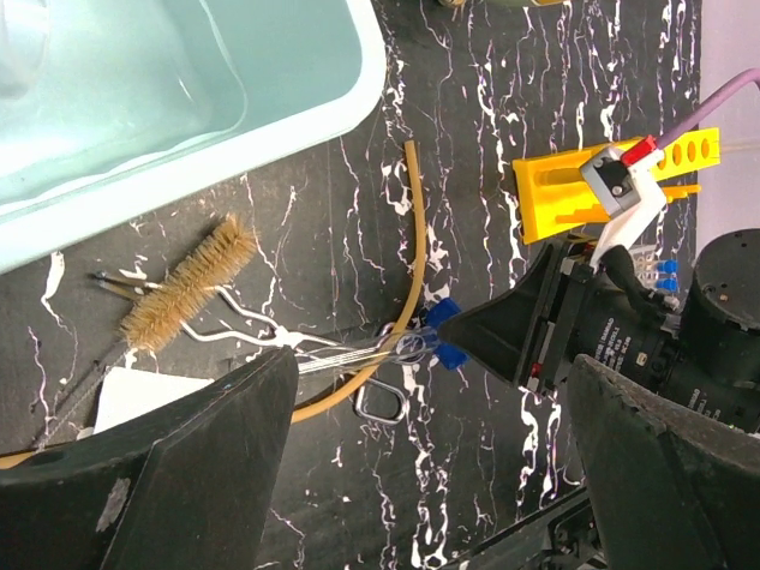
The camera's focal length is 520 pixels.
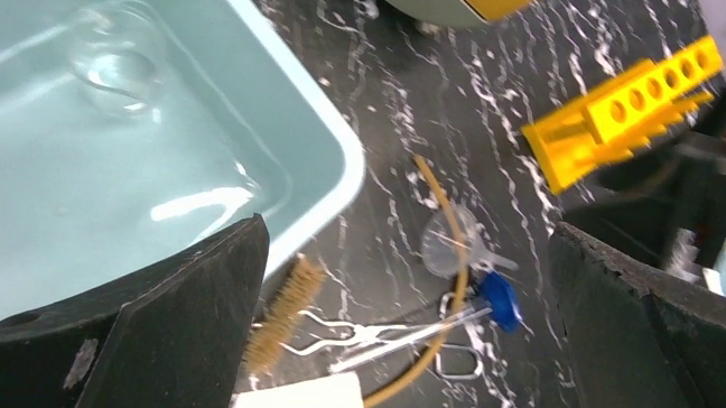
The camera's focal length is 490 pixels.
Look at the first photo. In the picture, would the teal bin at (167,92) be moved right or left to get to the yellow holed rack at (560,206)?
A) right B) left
A
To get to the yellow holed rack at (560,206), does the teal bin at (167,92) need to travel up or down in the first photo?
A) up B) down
B
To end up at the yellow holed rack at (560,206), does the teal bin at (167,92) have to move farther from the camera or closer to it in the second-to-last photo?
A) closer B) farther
B
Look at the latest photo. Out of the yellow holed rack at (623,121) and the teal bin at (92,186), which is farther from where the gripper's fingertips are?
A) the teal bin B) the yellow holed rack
B
